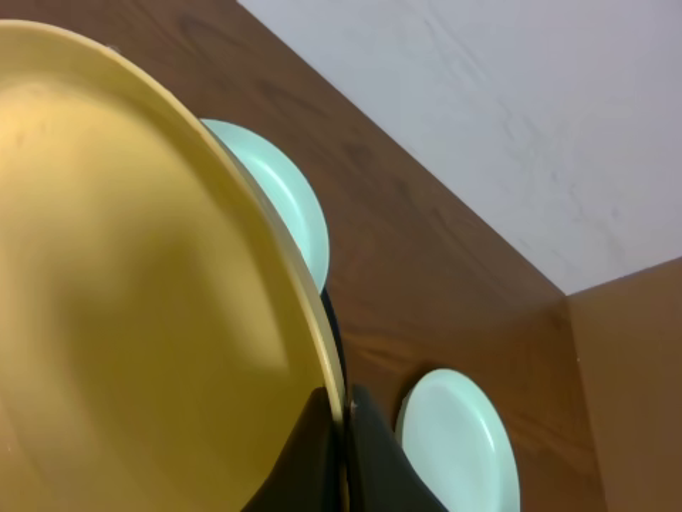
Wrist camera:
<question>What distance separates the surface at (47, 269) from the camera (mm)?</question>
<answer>141 millimetres</answer>
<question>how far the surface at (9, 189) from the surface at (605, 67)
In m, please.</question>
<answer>0.652 metres</answer>
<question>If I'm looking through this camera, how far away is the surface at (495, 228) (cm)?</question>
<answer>80.4 centimetres</answer>
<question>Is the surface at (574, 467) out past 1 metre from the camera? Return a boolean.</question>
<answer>False</answer>
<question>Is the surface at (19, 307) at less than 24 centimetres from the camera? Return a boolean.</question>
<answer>True</answer>
